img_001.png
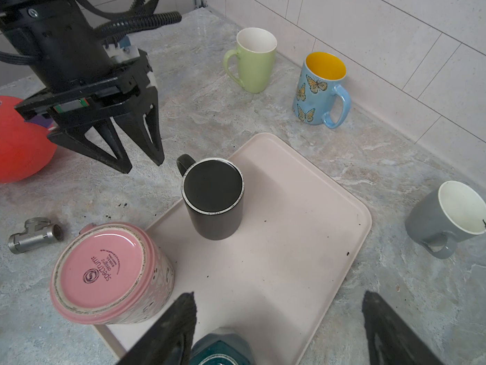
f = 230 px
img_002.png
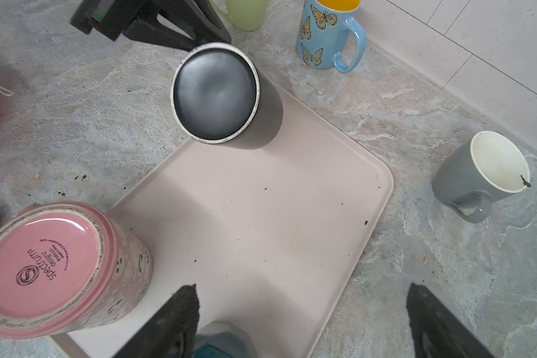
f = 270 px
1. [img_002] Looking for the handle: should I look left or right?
Right
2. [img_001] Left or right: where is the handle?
Right
